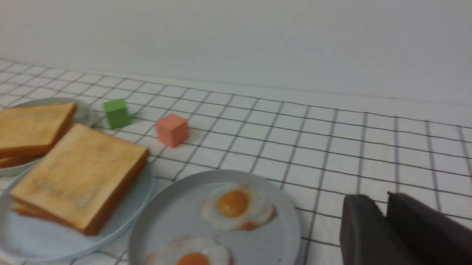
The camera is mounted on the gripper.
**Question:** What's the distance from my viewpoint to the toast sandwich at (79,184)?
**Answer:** 396 millimetres.

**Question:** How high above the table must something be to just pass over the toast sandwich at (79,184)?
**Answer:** 64 millimetres.

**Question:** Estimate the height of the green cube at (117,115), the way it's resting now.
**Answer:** 36 millimetres.

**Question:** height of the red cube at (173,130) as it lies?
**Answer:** 36 millimetres.

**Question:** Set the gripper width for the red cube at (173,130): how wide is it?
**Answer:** 52 millimetres.

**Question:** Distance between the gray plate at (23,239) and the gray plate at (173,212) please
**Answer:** 173 millimetres.

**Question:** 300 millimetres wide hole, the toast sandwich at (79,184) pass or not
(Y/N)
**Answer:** Y.

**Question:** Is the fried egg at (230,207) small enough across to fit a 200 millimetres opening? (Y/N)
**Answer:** Y.

